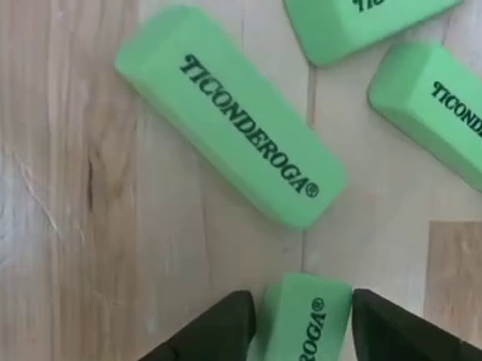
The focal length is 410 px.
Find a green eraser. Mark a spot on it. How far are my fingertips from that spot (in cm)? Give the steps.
Where the fingertips would meet: at (301, 305), depth ≈ 11.0 cm
Green eraser: at (182, 64), depth ≈ 8.2 cm
Forward = object depth - fingertip depth = 8.2 - 11.0 = -2.8 cm
Right of the fingertips ≈ -2.6 cm
Down from the fingertips ≈ -5.3 cm
Straight-line distance = √(forward² + right² + down²) = √((-2.8)² + (-2.6)² + (-5.3)²) = 6.5 cm
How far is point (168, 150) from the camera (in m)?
0.096
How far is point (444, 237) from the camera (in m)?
0.125
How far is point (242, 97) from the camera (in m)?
0.086
